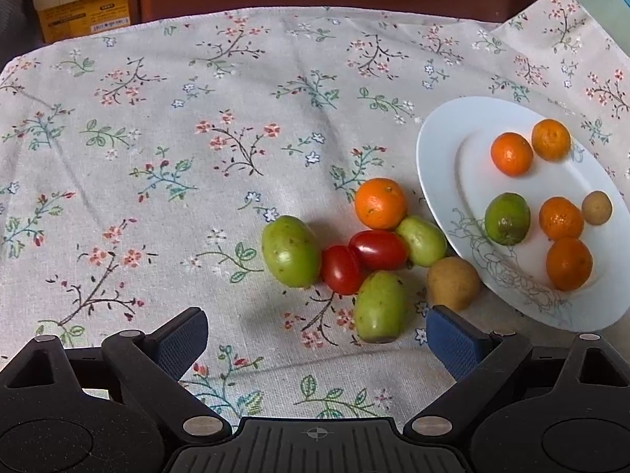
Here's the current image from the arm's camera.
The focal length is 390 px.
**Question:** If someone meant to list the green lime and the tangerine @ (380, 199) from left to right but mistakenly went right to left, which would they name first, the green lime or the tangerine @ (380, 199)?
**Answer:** The green lime

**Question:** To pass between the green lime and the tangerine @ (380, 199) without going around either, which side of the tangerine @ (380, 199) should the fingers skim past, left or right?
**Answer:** Right

